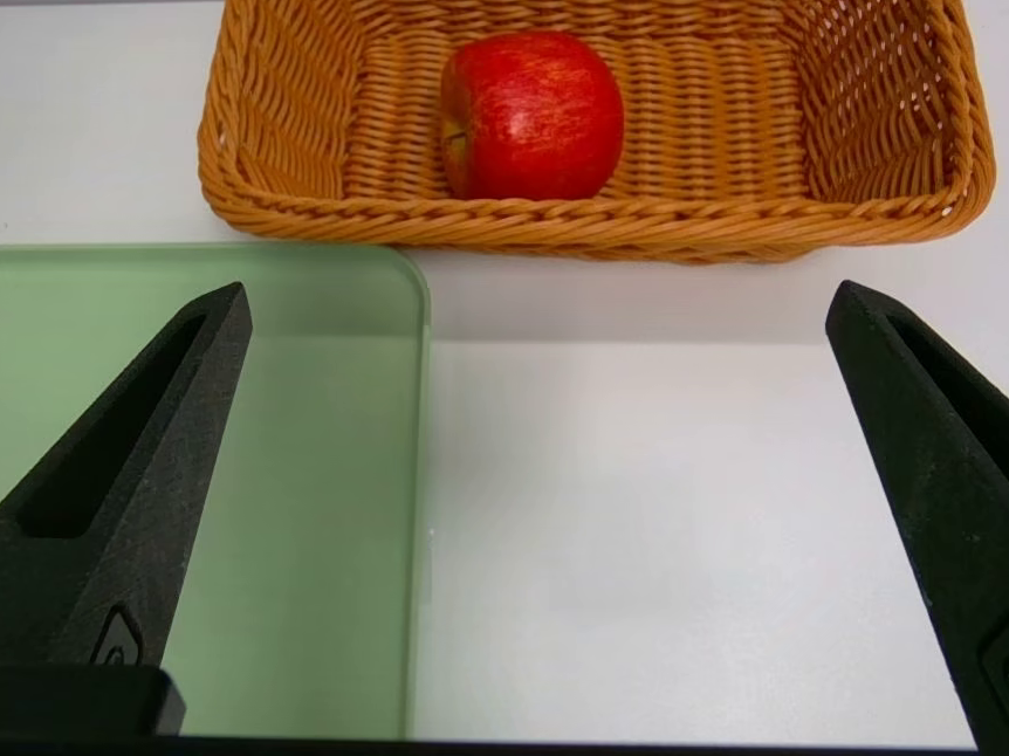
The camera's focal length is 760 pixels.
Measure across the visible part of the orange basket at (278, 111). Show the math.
Physical size ≈ 29.6 cm
Opposite edges: (207, 88), (981, 88)
Size in the image = 981 − 207 = 774 px
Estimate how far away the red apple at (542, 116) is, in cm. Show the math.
Physical size ≈ 7.6 cm
Opposite edges: (440, 116), (624, 116)
Size in the image = 624 − 440 = 184 px
Depth = focal length × physical size ÷ size in the image = 760 × 7.6 ÷ 184 = 31.4 cm
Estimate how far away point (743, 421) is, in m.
0.332
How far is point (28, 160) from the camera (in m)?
0.402
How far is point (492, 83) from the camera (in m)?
0.292
